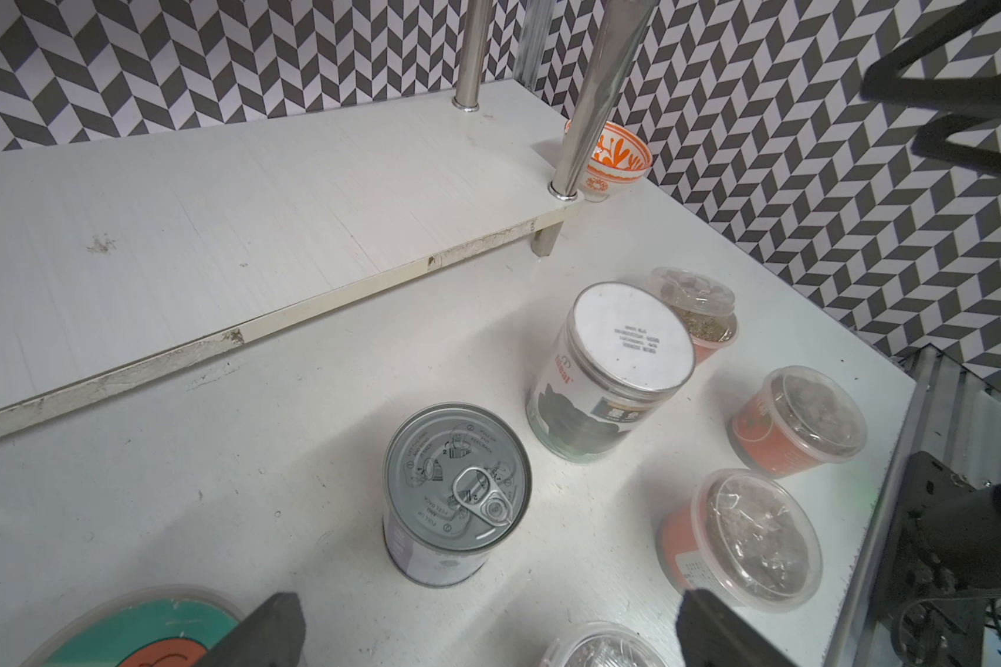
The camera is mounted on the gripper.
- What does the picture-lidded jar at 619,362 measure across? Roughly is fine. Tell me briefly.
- 7 centimetres wide.
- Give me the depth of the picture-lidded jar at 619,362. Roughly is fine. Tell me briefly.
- Estimated at 23 centimetres.
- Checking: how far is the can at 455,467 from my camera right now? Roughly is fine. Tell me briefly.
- Depth: 20 centimetres.
